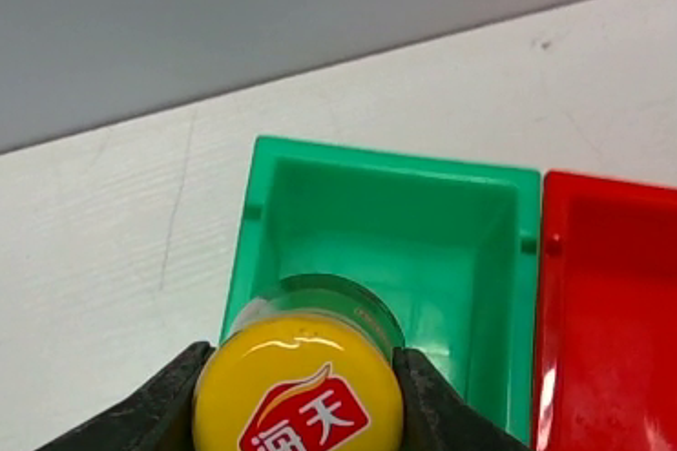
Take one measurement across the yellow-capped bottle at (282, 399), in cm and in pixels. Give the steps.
True size ≈ 3.1 cm
Edge pixels: (196, 399), (400, 399)
Size in the image = 400 - 196 = 204 px
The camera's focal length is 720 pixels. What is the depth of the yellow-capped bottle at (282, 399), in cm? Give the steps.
Distance from the camera = focal length × true size / size in the image = 720 × 3.1 / 204 = 10.9 cm
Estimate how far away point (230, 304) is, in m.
0.277
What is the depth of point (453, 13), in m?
0.392
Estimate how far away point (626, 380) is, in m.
0.345
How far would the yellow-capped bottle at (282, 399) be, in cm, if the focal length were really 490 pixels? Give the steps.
Distance from the camera = focal length × true size / size in the image = 490 × 3.1 / 204 = 7.4 cm
